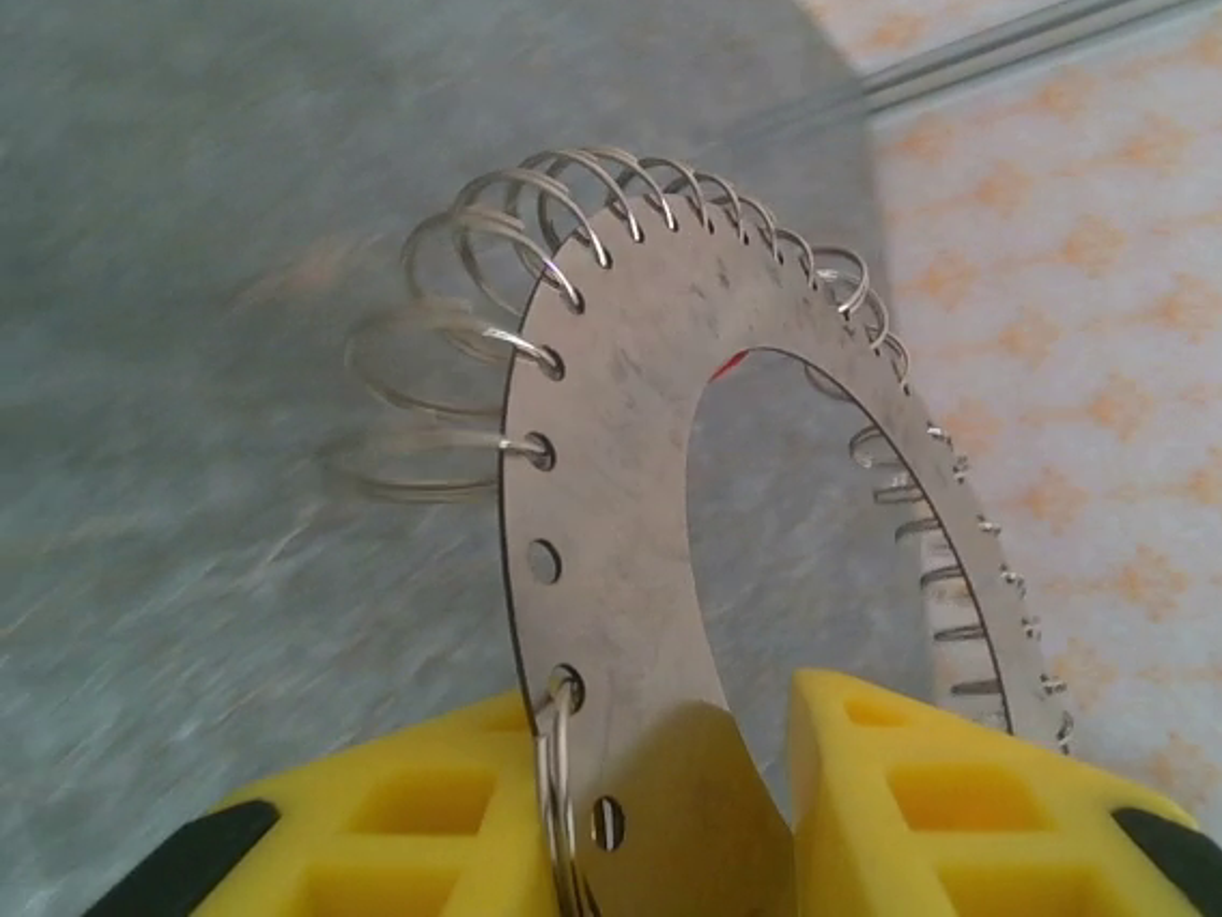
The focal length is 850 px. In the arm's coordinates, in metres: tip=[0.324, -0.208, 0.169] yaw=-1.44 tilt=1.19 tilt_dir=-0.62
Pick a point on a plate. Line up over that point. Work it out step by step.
Plate: pixel (624, 509)
Going straight down, the gripper lands at: (688, 715)
Error right in the picture ≈ -0.011 m
Error up in the picture ≈ 0.022 m
Picture right, in the arm's axes = (cos(yaw), sin(yaw)) = (cos(-1.44), sin(-1.44)) = (0.130, -0.991)
Picture up, in the arm's axes = (-sin(yaw), cos(yaw)) = (0.991, 0.130)
Move = error right * picture right + error up * picture up = -0.011 * (0.130, -0.991) + 0.022 * (0.991, 0.130) = (0.020, 0.014) m
Goal = tip + move = (0.324, -0.208) + (0.020, 0.014) = (0.344, -0.194) m
Distance to move = sqrt(0.020^2 + 0.014^2) = 0.024 m
Already lined up (within 0.02 m)? 0.024 >= 0.02, so no
